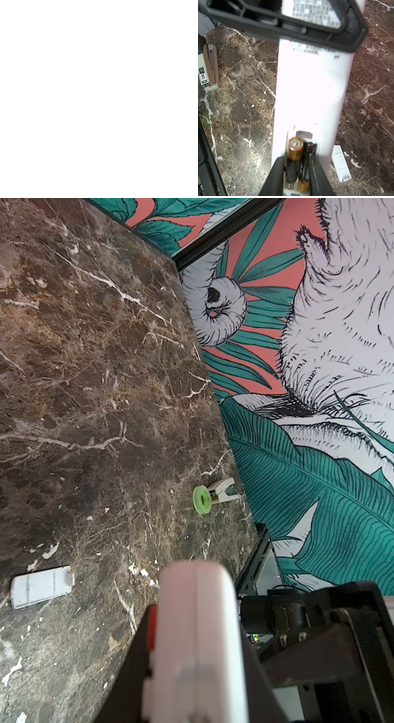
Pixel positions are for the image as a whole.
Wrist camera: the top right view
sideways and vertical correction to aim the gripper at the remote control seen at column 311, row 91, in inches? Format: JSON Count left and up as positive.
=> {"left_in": -0.5, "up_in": 1.9}
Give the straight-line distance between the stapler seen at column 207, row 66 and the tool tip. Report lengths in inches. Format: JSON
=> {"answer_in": 14.1}
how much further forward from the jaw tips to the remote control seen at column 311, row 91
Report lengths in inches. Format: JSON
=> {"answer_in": 0.5}
